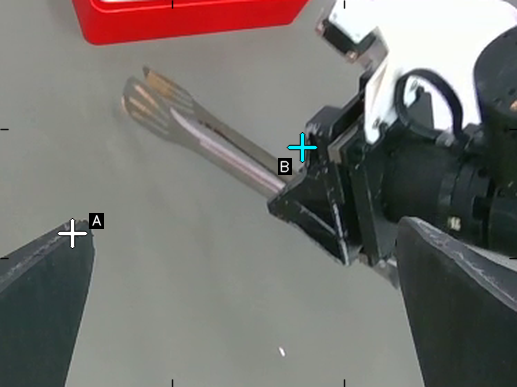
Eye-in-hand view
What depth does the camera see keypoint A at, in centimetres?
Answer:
13.2 centimetres
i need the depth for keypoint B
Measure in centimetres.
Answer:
56.7 centimetres
